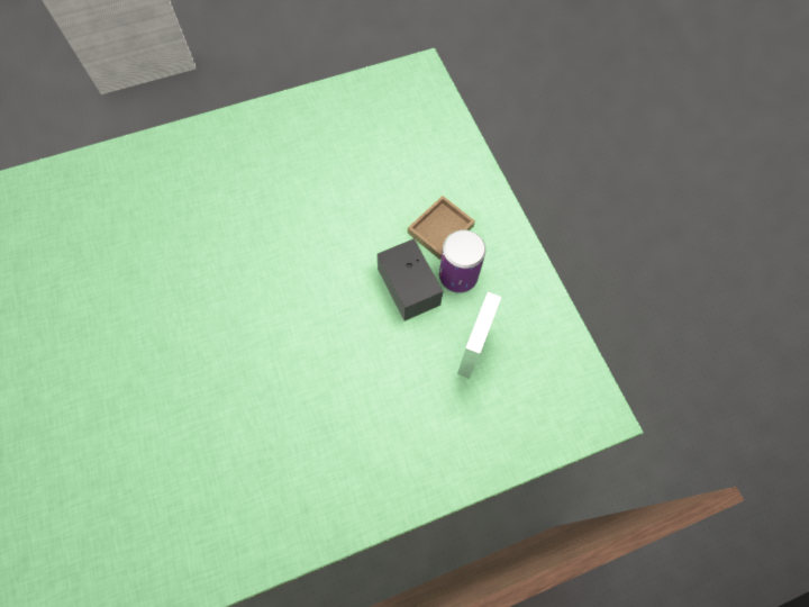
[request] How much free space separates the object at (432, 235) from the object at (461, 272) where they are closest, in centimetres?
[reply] 1.1
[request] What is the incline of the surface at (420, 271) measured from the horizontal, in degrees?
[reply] 0
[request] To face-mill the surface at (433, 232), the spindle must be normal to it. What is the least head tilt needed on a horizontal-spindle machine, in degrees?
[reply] 90
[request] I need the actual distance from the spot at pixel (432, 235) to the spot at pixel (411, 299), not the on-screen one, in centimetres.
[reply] 17.4
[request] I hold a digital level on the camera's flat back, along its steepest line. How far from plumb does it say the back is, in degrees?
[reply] 67
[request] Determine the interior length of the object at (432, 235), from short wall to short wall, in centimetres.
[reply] 8.8
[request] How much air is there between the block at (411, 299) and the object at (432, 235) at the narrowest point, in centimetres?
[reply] 2.6
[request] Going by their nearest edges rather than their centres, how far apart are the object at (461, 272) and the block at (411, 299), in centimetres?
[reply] 2.0
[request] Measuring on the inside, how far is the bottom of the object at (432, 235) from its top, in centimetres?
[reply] 1.5
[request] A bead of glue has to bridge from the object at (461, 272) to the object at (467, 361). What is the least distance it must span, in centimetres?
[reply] 6.5
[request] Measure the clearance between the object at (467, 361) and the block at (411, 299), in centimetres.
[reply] 7.4
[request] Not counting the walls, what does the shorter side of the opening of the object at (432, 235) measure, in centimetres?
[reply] 7.2
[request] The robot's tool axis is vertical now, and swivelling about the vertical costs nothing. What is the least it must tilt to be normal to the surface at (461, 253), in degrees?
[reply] 0
